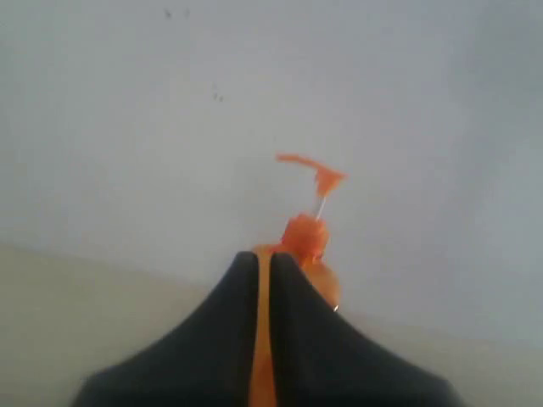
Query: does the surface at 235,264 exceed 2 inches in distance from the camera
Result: Yes
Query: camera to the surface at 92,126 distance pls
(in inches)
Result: 23.8 inches
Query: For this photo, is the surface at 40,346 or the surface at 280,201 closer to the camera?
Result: The surface at 40,346
